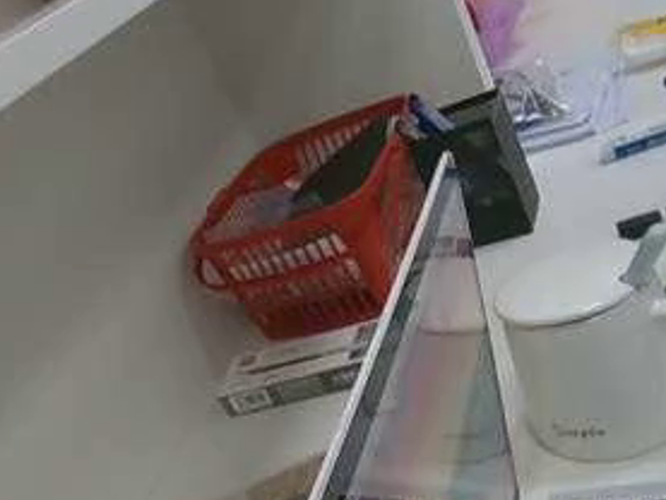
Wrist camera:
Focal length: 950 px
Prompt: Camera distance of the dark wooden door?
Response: not in view

